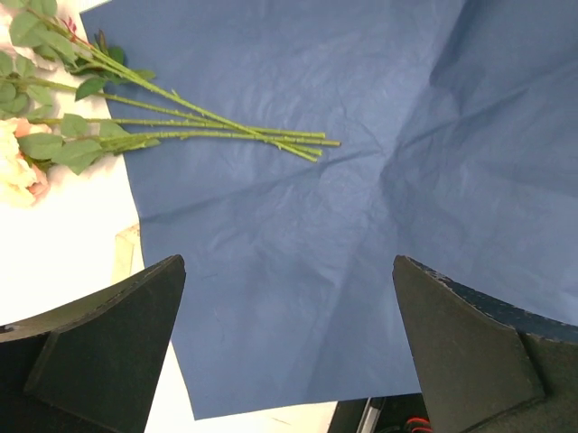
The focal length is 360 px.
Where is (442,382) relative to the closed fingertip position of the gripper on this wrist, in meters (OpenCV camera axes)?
(0.045, 0.029, -0.050)

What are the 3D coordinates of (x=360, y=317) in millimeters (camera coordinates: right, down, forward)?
(81, 111, 416)

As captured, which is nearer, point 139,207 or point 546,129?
point 546,129

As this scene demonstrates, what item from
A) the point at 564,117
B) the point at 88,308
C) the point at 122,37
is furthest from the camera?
the point at 122,37

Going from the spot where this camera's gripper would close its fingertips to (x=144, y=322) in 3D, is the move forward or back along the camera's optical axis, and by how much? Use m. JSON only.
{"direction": "back", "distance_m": 0.040}

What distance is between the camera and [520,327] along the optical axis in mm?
71

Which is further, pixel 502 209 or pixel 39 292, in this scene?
pixel 39 292

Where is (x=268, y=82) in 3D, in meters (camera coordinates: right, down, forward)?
(-0.027, -0.165, 0.411)

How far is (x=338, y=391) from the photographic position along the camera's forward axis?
42.7cm

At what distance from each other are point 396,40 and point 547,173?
0.701 ft

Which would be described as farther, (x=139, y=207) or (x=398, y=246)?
(x=139, y=207)

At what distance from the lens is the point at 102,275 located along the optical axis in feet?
1.514

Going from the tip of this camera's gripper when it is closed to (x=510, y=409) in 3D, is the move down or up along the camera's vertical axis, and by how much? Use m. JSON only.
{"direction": "down", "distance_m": 0.020}

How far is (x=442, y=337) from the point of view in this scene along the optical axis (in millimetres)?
100

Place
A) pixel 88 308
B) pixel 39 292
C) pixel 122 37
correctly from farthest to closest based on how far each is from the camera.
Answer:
pixel 39 292 > pixel 122 37 > pixel 88 308

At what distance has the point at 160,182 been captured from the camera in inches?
17.28

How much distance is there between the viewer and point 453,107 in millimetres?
379

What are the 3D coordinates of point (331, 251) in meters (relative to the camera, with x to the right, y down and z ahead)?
(0.047, 0.033, 0.416)

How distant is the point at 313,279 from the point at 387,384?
154mm

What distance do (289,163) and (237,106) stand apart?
0.092 meters

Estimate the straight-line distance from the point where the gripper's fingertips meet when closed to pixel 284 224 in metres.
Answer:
0.272

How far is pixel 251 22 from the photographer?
40.2cm

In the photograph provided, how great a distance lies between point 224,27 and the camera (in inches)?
16.03

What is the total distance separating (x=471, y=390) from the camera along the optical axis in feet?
0.273

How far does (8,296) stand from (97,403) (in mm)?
536

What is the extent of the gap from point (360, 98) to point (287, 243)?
0.186m

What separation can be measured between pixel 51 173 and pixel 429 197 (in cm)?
47.7
